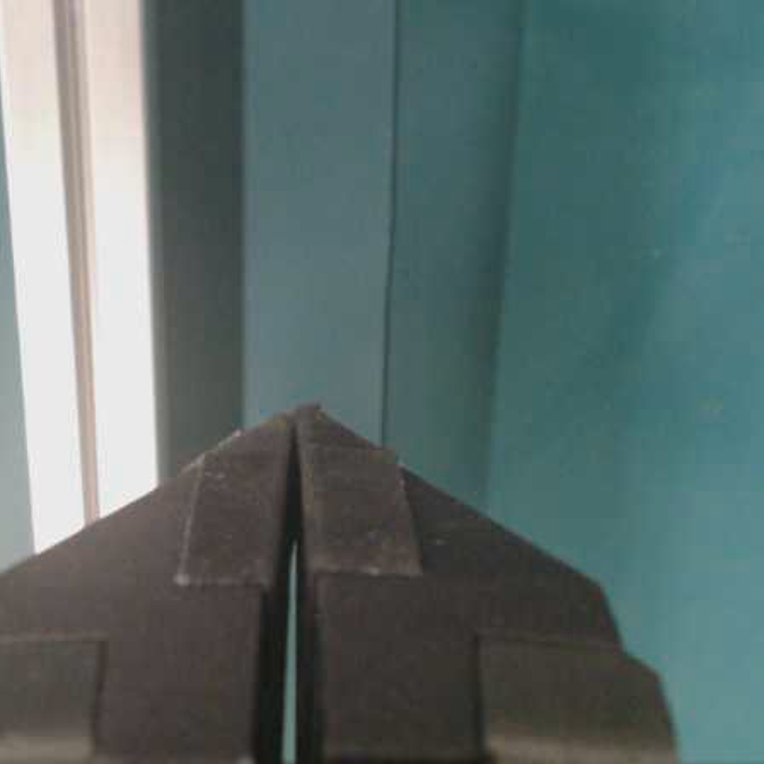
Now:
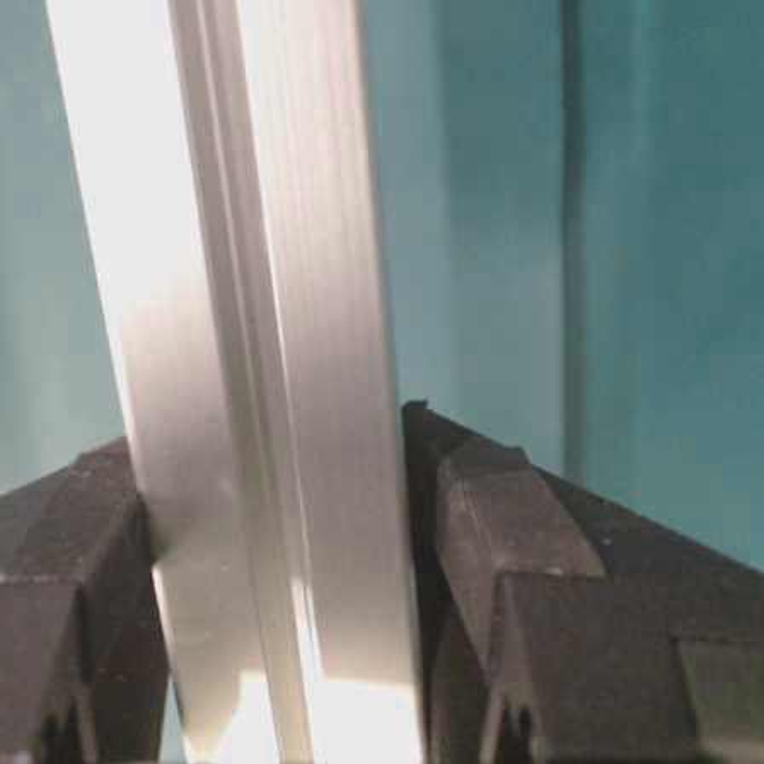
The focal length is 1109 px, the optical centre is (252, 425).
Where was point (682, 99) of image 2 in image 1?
[531, 223]
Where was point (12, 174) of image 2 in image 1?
out of view
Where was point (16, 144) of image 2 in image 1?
out of view
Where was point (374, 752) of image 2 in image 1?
out of view
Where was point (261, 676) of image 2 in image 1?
out of view
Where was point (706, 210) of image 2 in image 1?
[547, 338]
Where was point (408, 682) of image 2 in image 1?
out of view
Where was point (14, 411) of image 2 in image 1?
out of view
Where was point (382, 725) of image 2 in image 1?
out of view
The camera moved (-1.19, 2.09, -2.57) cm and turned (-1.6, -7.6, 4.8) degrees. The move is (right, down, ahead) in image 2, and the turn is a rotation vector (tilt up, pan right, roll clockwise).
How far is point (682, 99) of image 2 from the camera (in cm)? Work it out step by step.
In image 1: (531, 223)
Lens distortion: small
With the camera's turn undone = (531, 223) rotated by (1.6, 7.6, -4.8) degrees = (675, 151)
Disparity in y = 151 − 99 = 52 px
Pixels from centre = 151 − 425 = -274 px
Depth = (focal length × move down − pixels from centre × move ahead) ÷ disparity = (1109 × 2.09 − (-274) × (-2.57)) ÷ 52 = (2317.81 − 704.18) ÷ 52 = 1613.63 ÷ 52 = 31.0 cm
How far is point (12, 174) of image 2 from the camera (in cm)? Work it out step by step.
In image 1: out of view, so can't triangulate
Estimated depth ≈ 31.8 cm
